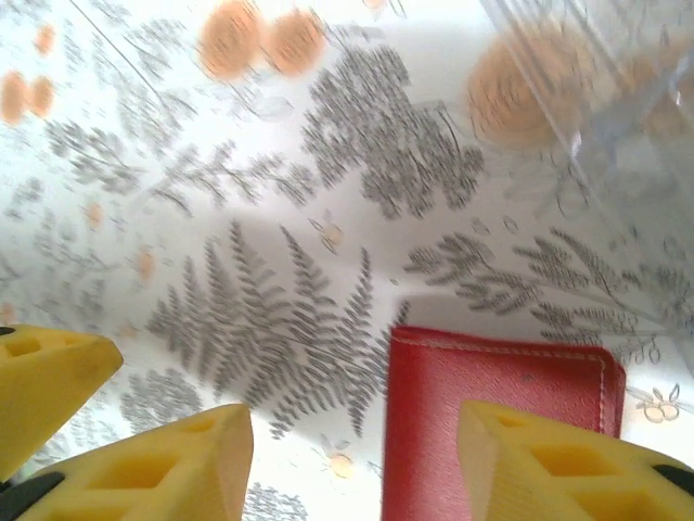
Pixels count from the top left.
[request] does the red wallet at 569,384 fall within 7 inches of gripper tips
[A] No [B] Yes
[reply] [B] Yes
